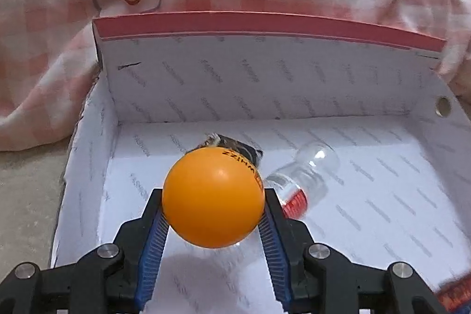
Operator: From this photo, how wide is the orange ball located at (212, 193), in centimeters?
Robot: I'd estimate 3.5cm.
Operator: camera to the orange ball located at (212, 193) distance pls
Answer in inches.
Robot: Maybe 3.5in.
